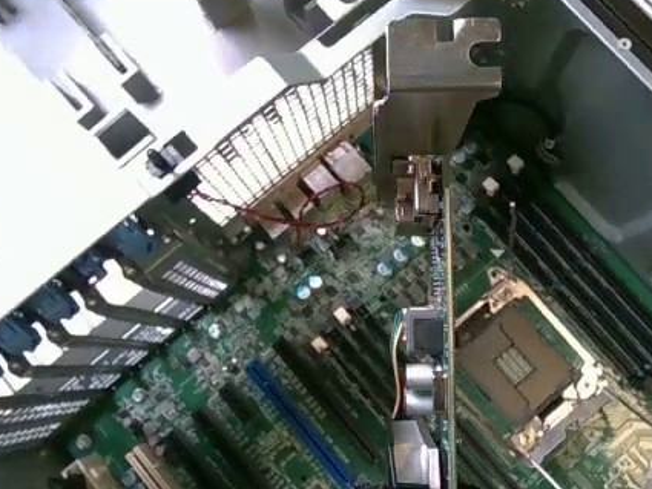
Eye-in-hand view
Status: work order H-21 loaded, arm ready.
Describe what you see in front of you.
I'm looking down into an open metal computer case with a green circuit board inside. A card with a metal bracket is seen edge-on in the middle, with a square processor socket to its right. Dark slots, a thin red wire and a perforated metal panel are also in view.

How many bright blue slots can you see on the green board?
There is one bright blue slot.

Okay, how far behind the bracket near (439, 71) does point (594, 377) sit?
~8.6 in

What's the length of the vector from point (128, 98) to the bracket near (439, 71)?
~13.4 in

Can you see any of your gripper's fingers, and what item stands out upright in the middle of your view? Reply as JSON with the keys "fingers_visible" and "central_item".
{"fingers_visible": false, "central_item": "circuit card with a metal bracket"}

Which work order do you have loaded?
Work order H-21.

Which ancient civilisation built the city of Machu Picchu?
The Inca.

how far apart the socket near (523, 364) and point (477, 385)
~1.2 in

